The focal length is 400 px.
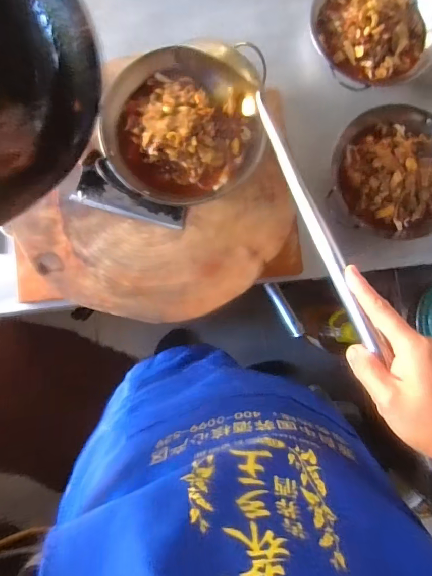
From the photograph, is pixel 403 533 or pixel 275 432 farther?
pixel 275 432

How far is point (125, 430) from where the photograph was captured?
17.38 inches

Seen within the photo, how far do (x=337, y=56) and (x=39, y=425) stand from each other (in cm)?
127.4

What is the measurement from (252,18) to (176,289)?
0.532 meters

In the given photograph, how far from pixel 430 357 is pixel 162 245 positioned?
40.3 centimetres

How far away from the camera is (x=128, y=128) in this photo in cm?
56.7

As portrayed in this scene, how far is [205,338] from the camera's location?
4.755 ft

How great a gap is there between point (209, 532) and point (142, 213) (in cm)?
46.2

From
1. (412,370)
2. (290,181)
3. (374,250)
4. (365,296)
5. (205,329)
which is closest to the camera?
(412,370)

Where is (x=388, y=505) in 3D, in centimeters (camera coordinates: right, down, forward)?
(13.1, 16.4, 31.6)

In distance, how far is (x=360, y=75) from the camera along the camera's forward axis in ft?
2.208

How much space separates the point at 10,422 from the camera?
1.233m

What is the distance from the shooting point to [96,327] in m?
1.370

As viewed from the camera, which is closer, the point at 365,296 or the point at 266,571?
the point at 266,571

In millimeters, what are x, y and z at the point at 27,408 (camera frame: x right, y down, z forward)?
(-579, 366, 1258)

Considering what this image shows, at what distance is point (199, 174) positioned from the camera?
1.879 feet

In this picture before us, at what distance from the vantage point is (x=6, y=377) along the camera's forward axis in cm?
122.8

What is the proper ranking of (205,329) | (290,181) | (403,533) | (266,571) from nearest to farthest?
(266,571), (403,533), (290,181), (205,329)

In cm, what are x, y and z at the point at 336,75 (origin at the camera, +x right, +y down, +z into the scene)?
(20.4, -35.9, 65.0)

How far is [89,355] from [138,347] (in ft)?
0.543

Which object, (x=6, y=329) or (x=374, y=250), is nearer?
(x=374, y=250)

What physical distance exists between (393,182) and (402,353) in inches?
16.31

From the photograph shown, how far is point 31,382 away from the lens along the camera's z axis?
49.96 inches
